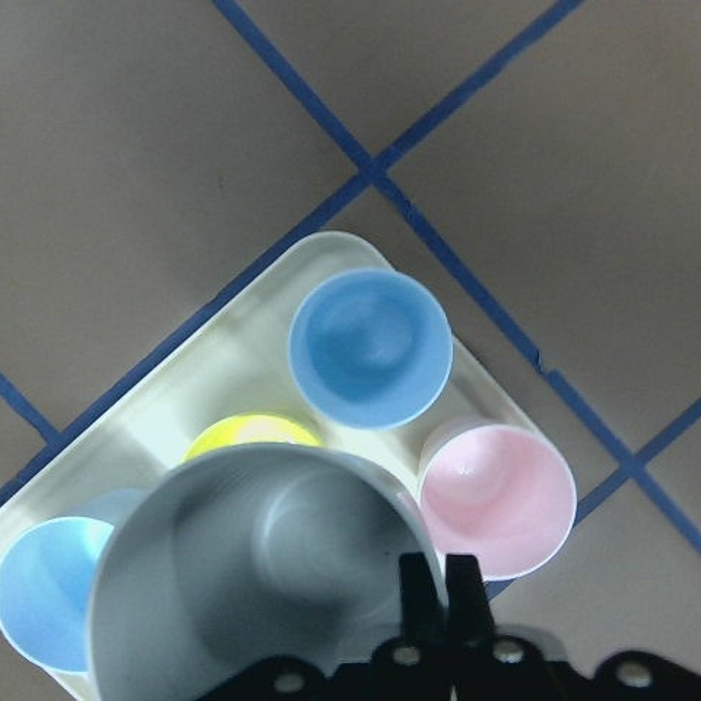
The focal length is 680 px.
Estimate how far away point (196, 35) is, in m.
0.363
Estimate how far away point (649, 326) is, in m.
0.394
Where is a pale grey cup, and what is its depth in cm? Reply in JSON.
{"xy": [251, 586], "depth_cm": 20.9}
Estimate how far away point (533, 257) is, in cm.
38.5
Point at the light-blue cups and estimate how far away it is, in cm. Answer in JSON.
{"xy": [47, 592], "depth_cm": 31.7}
